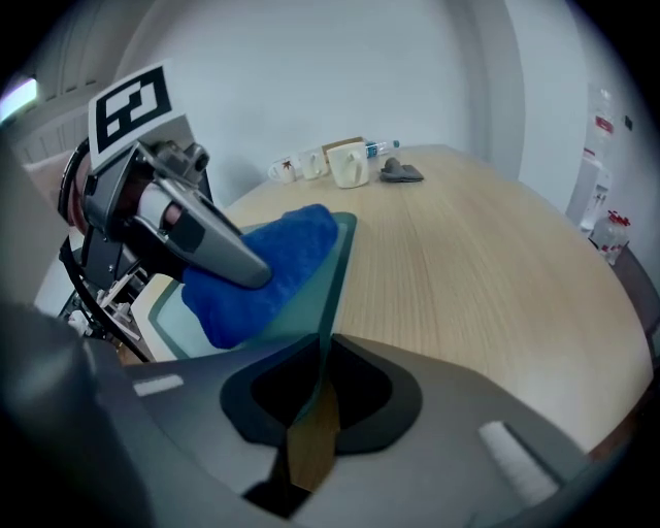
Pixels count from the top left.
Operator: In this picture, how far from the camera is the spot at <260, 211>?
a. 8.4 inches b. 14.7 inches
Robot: b. 14.7 inches
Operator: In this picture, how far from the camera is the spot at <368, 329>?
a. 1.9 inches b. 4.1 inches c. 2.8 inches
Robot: b. 4.1 inches
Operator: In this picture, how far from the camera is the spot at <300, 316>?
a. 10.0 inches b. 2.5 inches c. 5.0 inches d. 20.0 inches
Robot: c. 5.0 inches
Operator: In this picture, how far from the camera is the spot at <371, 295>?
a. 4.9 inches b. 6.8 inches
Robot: a. 4.9 inches
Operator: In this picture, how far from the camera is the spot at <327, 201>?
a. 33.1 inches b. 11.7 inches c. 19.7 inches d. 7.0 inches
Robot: b. 11.7 inches
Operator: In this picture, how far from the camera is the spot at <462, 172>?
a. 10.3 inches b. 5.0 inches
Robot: a. 10.3 inches
